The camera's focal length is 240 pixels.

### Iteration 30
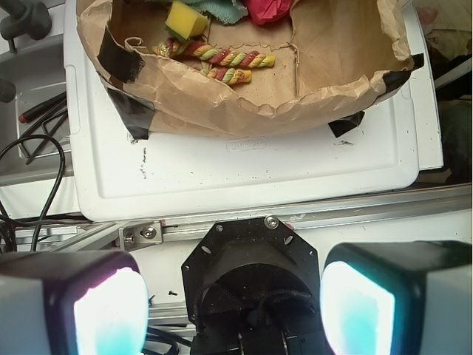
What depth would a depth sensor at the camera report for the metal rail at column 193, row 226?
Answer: 28.8 cm

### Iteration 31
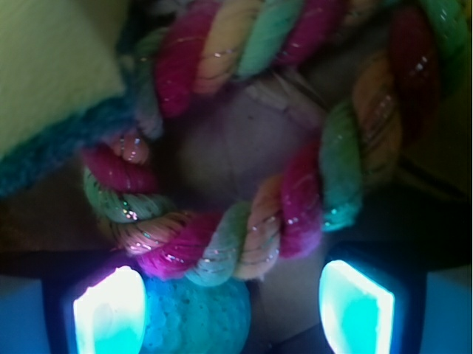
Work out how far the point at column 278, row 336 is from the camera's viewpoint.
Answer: 9.9 cm
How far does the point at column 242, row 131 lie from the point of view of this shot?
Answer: 8.2 cm
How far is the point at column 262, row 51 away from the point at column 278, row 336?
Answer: 10.7 cm
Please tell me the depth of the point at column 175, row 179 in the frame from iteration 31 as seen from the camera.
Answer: 9.4 cm
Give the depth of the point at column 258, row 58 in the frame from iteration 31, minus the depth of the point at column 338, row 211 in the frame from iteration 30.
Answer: -21.0 cm
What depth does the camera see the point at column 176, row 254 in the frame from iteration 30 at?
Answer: 28.9 cm
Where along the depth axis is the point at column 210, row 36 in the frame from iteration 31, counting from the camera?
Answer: 6.4 cm
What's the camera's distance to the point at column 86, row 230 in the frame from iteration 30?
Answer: 28.7 cm
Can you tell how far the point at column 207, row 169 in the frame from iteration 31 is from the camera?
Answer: 9.0 cm
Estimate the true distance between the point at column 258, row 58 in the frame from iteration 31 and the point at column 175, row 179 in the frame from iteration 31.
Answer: 5.2 cm
